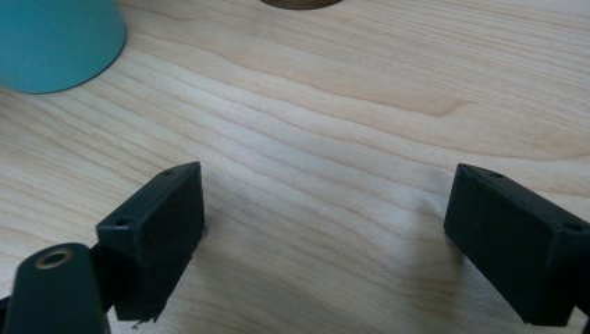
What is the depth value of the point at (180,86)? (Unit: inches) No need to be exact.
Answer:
5 inches
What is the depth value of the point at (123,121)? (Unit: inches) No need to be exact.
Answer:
5 inches
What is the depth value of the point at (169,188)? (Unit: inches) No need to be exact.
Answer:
3 inches
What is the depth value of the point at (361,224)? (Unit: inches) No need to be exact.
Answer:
4 inches
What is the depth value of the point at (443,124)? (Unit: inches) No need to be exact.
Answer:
5 inches
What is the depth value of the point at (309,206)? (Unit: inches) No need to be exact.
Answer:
4 inches
